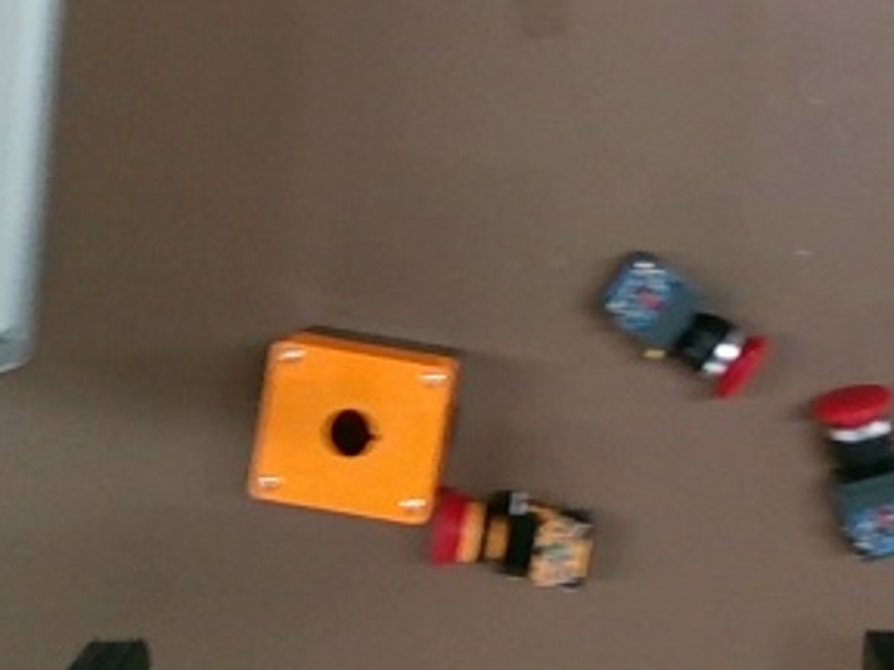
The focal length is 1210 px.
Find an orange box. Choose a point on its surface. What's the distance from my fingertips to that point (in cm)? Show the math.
Where the fingertips would meet: pixel (514, 663), depth ≈ 16.4 cm
Orange box: pixel (355, 414), depth ≈ 53.7 cm
Ahead = object depth - fingertip depth = 53.7 - 16.4 = 37.3 cm
Right of the fingertips ≈ -9.4 cm
Down from the fingertips ≈ 2.9 cm
Distance = √(ahead² + right² + down²) = √(37.3² + (-9.4)² + 2.9²) = 38.6 cm
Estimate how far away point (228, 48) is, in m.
0.59
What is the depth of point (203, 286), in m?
0.59
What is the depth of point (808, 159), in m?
0.59
